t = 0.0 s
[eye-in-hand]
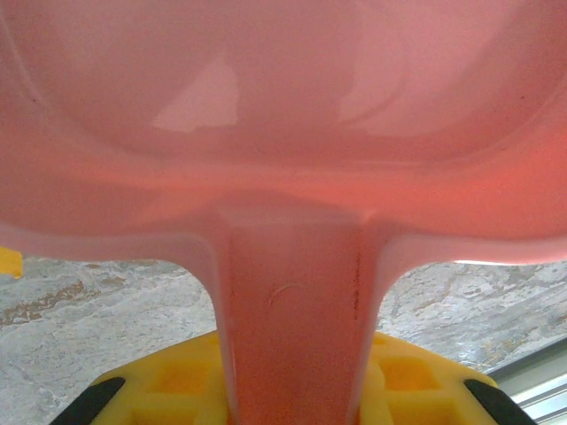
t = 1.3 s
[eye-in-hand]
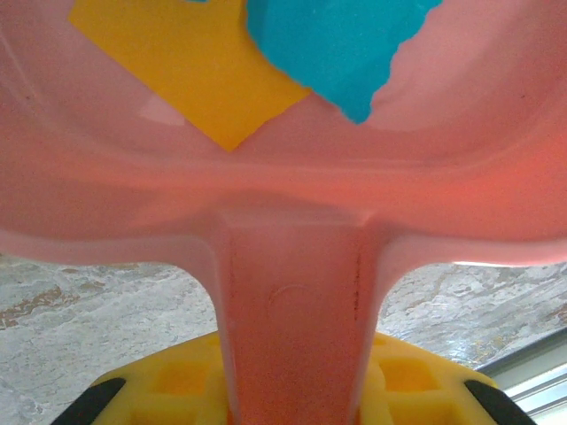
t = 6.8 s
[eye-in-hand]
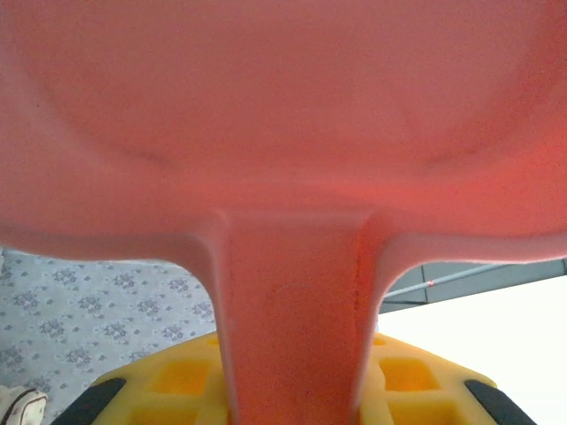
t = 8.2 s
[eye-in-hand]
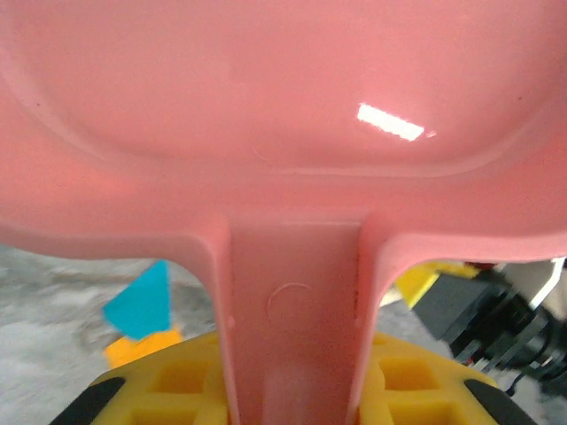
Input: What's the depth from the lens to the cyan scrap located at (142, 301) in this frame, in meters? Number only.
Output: 0.366
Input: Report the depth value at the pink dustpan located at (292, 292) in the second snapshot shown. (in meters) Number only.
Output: 0.057
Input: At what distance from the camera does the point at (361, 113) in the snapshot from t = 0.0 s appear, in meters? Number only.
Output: 0.078
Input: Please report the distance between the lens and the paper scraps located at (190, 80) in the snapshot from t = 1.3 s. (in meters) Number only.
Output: 0.076
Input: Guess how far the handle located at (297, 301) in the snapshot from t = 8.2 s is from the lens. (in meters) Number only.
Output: 0.057
